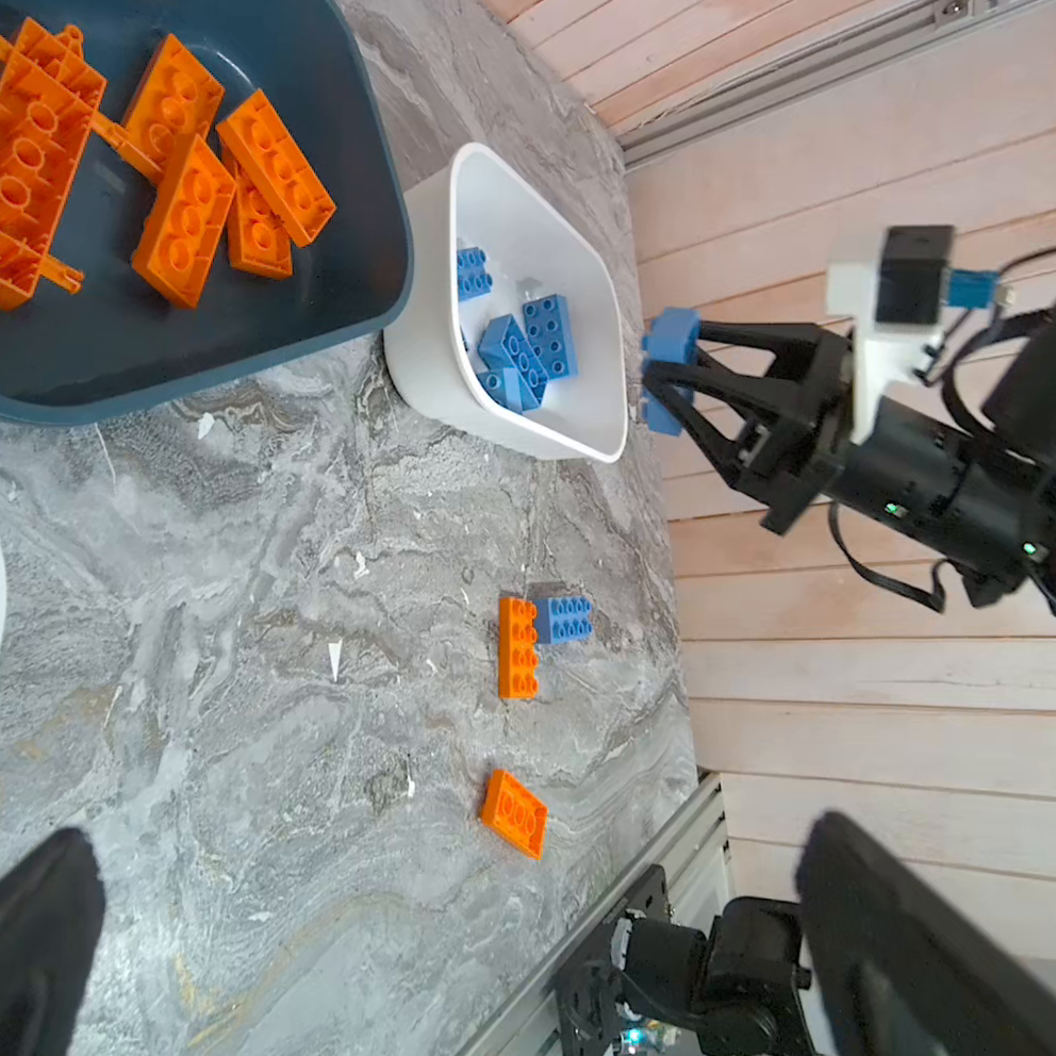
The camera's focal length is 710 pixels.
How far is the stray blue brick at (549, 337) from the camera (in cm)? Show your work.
True size ~ 6.3 cm
Edges: (542, 299), (558, 379)
Size in the image = sqrt((558 - 542)**2 + (379 - 299)**2) = 82 px
Distance = focal length * true size / size in the image = 710 * 6.3 / 82 = 54.5 cm
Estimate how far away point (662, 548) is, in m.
0.803
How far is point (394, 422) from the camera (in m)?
0.442
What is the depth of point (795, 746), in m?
0.806
